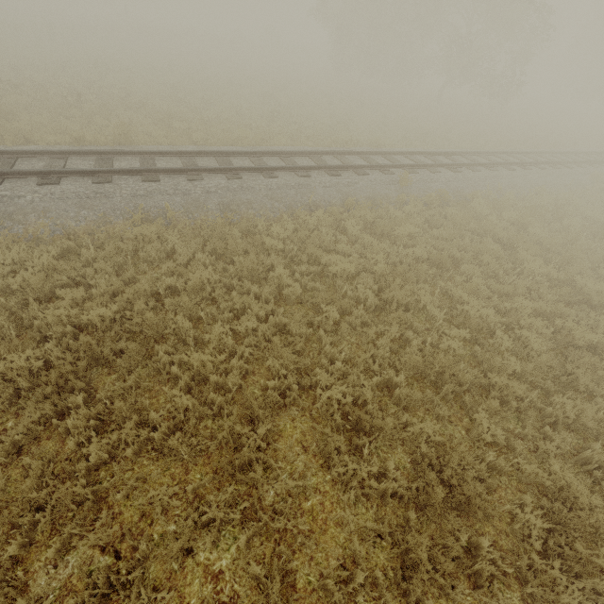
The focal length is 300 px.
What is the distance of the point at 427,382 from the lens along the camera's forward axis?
17.9 feet

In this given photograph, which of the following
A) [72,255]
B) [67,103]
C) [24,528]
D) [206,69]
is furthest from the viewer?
[206,69]

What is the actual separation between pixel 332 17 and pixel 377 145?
22.4 meters

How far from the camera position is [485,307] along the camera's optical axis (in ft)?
23.5

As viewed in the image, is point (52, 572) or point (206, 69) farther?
point (206, 69)

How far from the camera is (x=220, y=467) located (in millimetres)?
4180

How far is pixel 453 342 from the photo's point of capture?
5.81 meters

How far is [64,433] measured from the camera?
13.7 feet

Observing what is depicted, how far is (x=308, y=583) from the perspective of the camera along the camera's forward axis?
3.43 m

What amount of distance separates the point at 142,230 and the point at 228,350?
384 cm

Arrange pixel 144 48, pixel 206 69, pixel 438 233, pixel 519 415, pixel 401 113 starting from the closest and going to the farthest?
1. pixel 519 415
2. pixel 438 233
3. pixel 401 113
4. pixel 206 69
5. pixel 144 48

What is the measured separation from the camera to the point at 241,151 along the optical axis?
11023 millimetres

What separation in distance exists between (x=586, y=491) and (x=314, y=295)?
511cm

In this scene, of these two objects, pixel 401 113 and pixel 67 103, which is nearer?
pixel 67 103

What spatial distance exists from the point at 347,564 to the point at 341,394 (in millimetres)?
1980

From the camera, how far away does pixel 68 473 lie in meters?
3.79

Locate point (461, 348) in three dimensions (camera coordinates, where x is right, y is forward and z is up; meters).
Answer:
(3.06, 5.82, -0.90)

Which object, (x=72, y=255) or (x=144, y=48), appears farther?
(x=144, y=48)

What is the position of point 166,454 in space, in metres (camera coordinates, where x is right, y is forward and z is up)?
(-1.89, 4.21, -2.13)

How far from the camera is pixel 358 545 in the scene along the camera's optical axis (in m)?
3.38

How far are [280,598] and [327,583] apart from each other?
0.56m

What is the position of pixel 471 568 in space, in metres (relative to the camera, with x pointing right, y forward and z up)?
(1.97, 3.52, -3.11)
